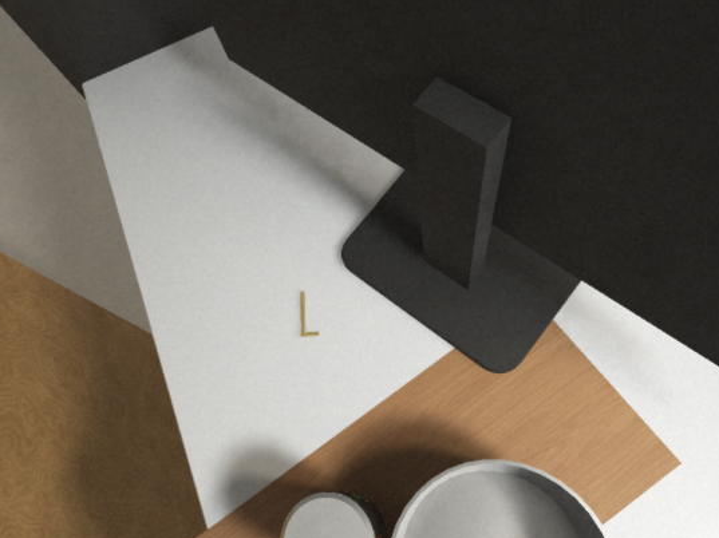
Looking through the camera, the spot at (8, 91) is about 201.8 centimeters away.
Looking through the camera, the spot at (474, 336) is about 59.1 centimeters away.
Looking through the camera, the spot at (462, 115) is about 36.7 centimeters away.
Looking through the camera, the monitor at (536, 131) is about 36.0 centimeters away.
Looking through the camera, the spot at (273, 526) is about 56.2 centimeters away.
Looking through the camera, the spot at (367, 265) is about 63.1 centimeters away.
